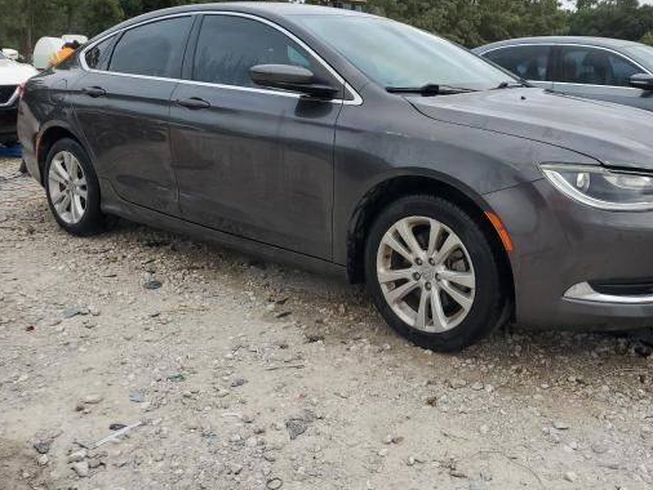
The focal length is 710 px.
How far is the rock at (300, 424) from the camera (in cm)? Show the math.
Edge pixels: (287, 431), (315, 414)
Physical span ≈ 12.2 cm
Span in the image = √((315 - 287)² + (431 - 414)²) = 33 px
Depth = focal length × physical span / span in the image = 710 × 12.2 / 33 = 262.5 cm
